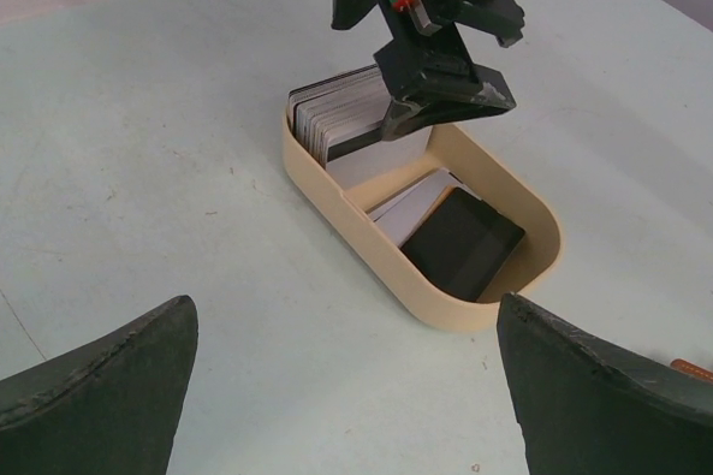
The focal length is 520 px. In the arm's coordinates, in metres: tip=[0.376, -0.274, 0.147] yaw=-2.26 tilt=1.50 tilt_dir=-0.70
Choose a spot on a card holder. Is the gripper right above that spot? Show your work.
Card holder: pixel (453, 153)
Where the gripper would land: (313, 436)
Error right in the picture ~ 0.085 m
Error up in the picture ~ 0.181 m
Picture right, in the arm's axes = (cos(yaw), sin(yaw)) = (cos(-2.26), sin(-2.26)) = (-0.636, -0.772)
Picture up, in the arm's axes = (-sin(yaw), cos(yaw)) = (0.772, -0.636)
Move = error right * picture right + error up * picture up = 0.085 * (-0.636, -0.772) + 0.181 * (0.772, -0.636) = (0.086, -0.181) m
New position = tip + move = (0.376, -0.274) + (0.086, -0.181) = (0.462, -0.455) m
Length of the move = sqrt(0.086**2 + (-0.181)**2) = 0.200 m
Lined up (within 0.02 m)? 0.200 >= 0.02, so no
